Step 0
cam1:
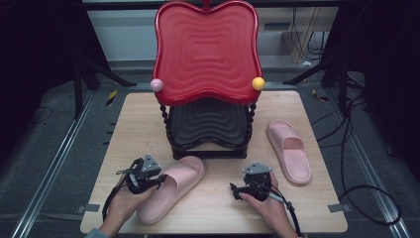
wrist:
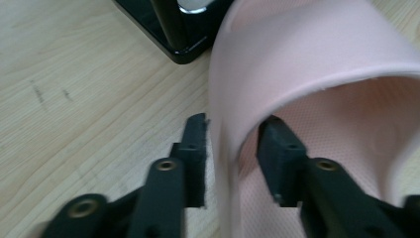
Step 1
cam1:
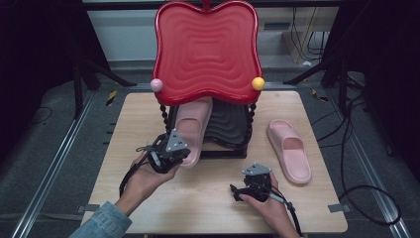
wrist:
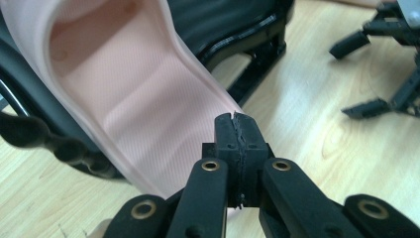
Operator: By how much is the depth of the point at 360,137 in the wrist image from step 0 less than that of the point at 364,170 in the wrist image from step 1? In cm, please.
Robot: 9 cm
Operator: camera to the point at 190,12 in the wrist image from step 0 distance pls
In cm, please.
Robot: Around 19 cm
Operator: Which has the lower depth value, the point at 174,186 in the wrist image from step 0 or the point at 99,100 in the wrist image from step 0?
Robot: The point at 174,186 in the wrist image from step 0
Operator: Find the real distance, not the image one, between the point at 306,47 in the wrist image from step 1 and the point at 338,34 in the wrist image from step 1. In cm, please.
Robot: Around 5 cm
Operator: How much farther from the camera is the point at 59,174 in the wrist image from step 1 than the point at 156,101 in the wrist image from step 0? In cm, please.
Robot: 13 cm
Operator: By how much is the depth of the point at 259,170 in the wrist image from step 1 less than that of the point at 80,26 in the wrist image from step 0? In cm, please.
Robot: 13 cm
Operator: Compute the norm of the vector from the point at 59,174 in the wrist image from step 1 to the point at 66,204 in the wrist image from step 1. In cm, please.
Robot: Around 5 cm
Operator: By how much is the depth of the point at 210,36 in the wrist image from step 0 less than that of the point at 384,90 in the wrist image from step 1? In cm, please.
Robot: 8 cm
